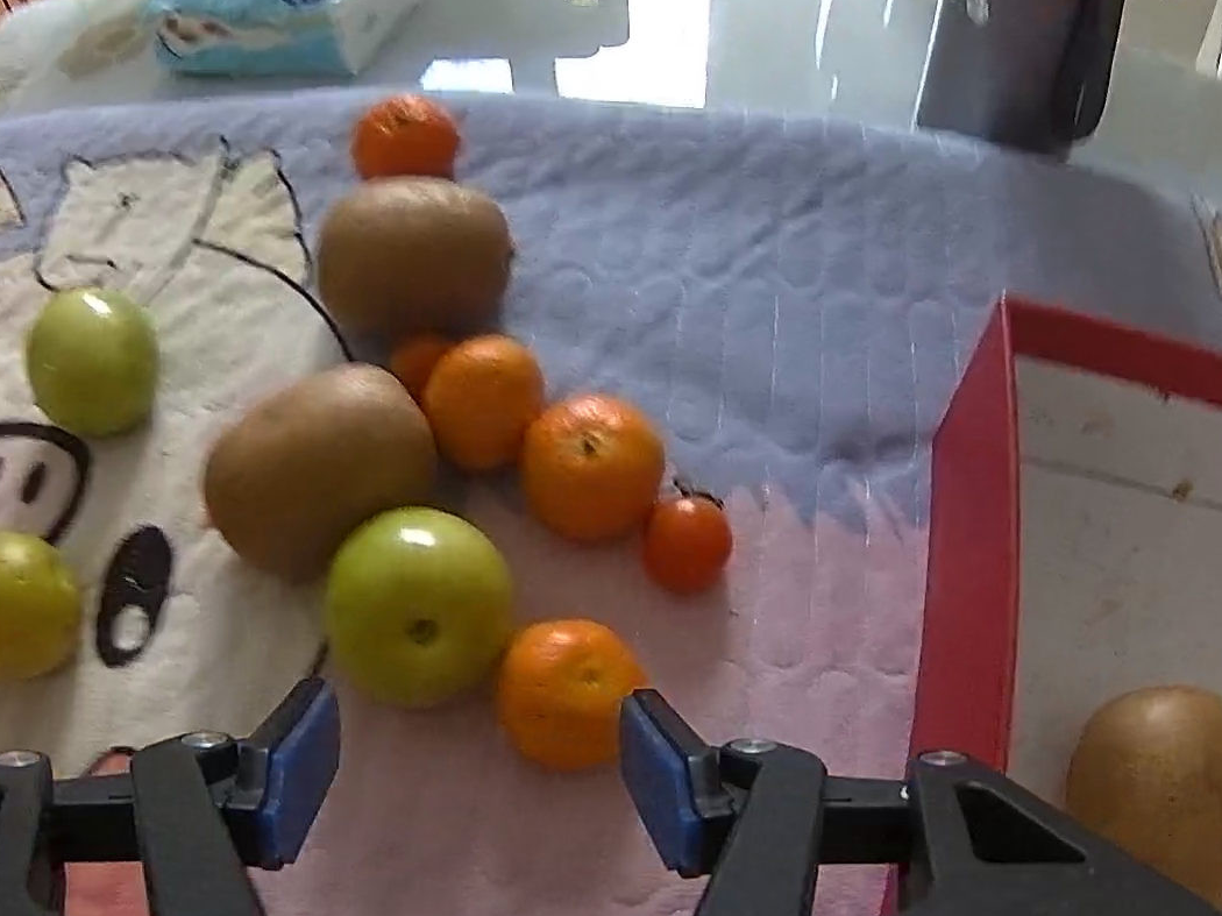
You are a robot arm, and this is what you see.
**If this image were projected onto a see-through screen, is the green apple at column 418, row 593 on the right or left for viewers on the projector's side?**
left

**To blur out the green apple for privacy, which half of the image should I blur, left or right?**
left

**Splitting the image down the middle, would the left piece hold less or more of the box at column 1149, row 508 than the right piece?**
less

